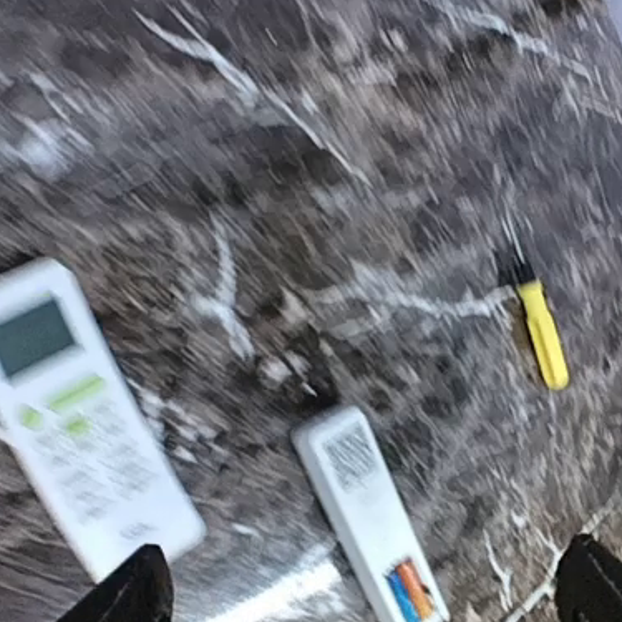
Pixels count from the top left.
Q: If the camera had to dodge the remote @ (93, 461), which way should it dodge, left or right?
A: right
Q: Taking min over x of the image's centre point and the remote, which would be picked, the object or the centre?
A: the object
